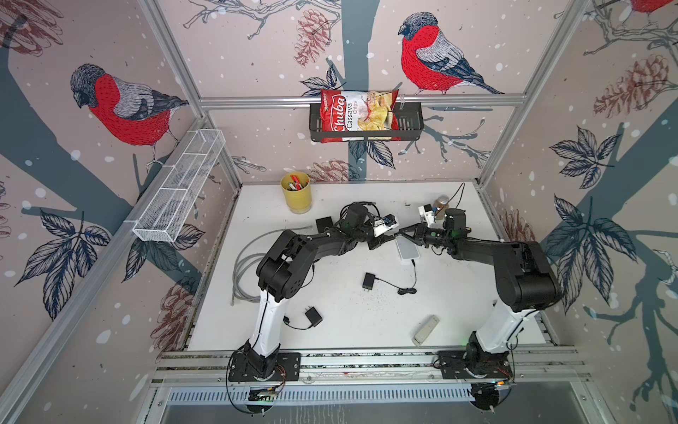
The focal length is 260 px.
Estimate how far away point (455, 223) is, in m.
0.784
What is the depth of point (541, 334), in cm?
80.5
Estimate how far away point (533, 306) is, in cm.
52.9
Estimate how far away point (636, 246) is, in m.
0.601
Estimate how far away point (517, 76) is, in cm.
89.8
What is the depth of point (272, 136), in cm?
108.9
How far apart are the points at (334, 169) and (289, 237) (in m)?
0.690
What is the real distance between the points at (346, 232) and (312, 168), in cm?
52.3
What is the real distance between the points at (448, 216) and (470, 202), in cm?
43.4
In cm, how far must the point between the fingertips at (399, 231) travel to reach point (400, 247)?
8.0
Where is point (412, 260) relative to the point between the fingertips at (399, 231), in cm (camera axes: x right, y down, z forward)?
5.5, 10.9, 2.3
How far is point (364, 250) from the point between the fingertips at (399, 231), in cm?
15.2
